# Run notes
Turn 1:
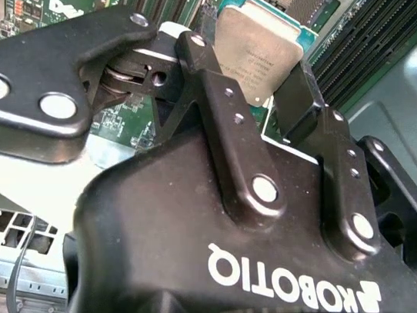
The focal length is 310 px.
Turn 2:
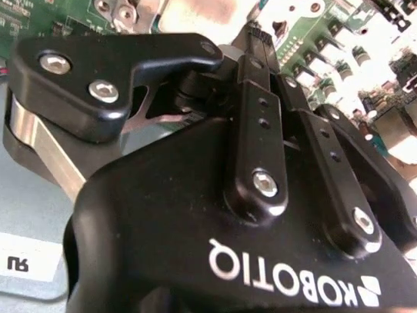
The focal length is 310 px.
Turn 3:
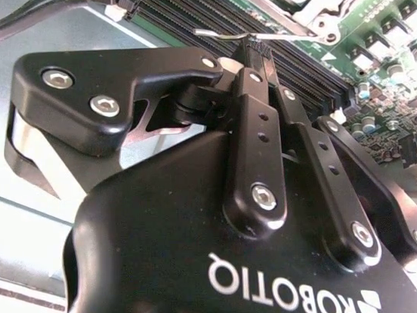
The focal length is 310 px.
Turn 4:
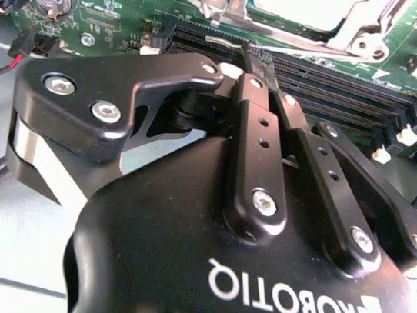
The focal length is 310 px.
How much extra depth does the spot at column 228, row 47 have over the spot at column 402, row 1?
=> 3.5 centimetres
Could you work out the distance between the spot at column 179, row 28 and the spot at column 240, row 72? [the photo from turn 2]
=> 7.0 centimetres
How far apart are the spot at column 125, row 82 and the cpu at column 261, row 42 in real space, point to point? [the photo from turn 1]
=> 6.1 centimetres
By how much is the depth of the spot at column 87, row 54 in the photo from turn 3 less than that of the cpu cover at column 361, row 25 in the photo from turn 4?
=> 4.4 centimetres
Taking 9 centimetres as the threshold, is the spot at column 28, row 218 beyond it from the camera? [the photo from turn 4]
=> yes
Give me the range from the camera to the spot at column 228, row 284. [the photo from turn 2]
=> 5.1 centimetres
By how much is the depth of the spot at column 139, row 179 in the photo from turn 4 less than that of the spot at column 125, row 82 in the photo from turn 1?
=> 3.5 centimetres
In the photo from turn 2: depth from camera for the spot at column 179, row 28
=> 15.6 centimetres
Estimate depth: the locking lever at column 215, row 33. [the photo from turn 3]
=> 17.2 centimetres
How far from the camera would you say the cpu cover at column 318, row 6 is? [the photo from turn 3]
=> 14.4 centimetres
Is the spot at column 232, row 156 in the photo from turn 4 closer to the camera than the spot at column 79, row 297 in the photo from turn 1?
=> no
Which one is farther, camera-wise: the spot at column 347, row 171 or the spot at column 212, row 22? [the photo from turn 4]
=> the spot at column 212, row 22
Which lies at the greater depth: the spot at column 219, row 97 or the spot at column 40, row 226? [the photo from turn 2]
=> the spot at column 40, row 226
